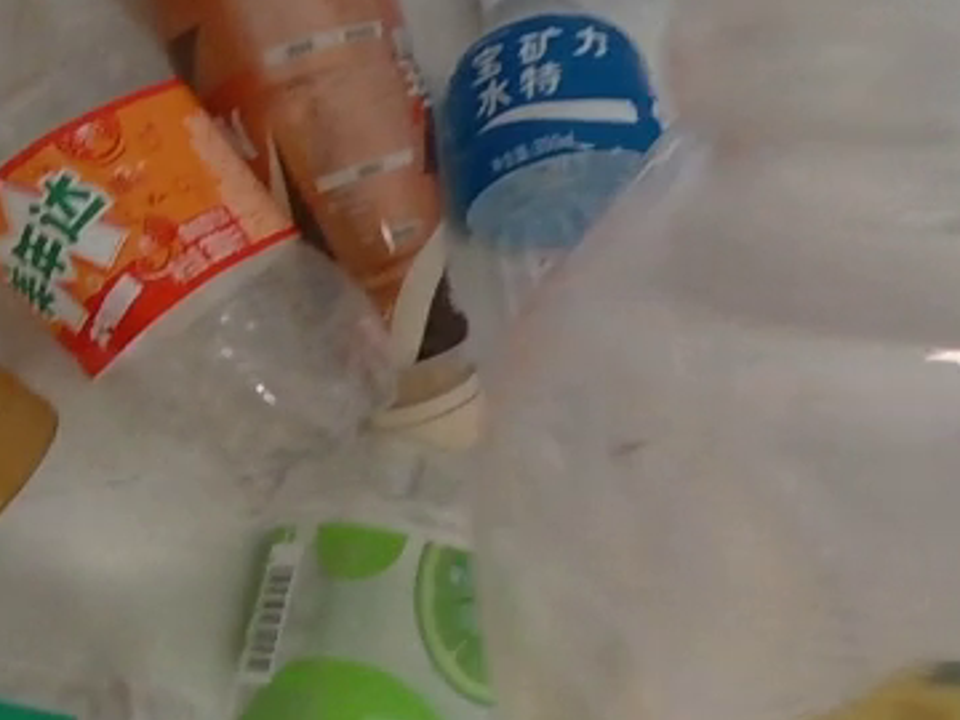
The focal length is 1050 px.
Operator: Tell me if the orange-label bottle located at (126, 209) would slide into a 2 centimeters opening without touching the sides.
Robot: No.
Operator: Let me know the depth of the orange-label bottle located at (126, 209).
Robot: About 21.0 centimeters.
